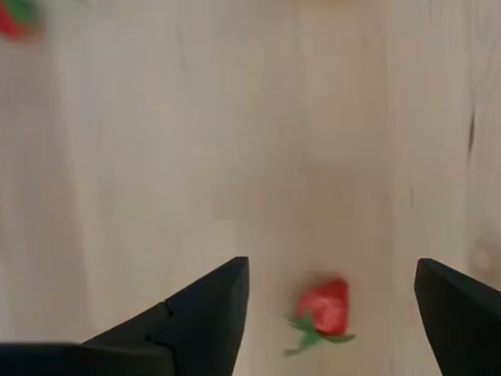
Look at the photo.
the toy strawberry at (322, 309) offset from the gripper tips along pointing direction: 0.070 m
